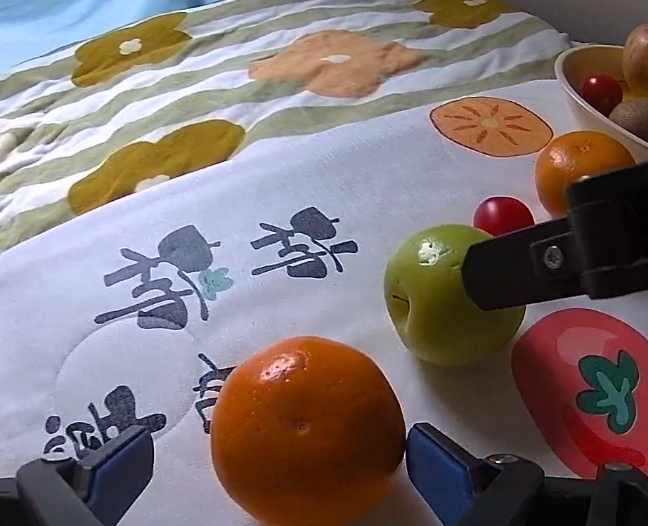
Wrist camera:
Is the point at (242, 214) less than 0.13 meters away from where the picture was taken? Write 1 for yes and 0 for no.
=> 0
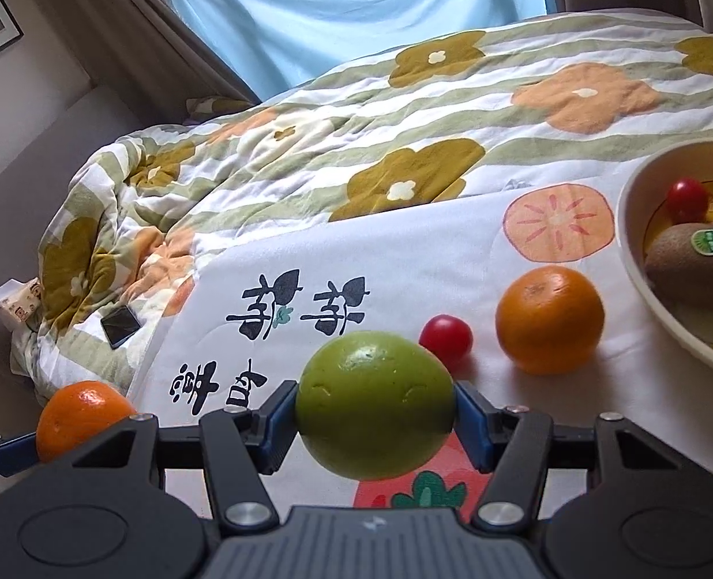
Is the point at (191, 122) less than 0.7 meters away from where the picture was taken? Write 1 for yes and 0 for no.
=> 0
